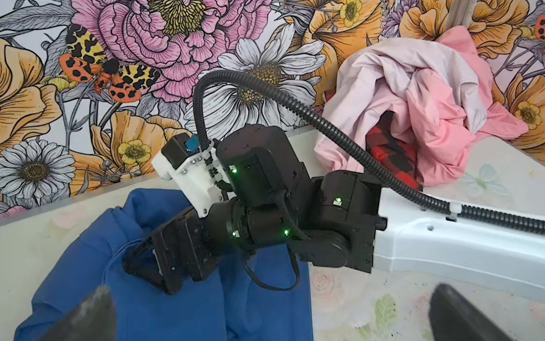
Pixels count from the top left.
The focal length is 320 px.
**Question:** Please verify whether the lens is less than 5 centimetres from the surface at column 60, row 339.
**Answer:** No

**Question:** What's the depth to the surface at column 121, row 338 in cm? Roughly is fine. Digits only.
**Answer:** 37

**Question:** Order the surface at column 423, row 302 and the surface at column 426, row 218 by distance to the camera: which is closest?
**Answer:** surface at column 426, row 218

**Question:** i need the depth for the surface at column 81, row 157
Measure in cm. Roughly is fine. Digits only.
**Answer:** 61

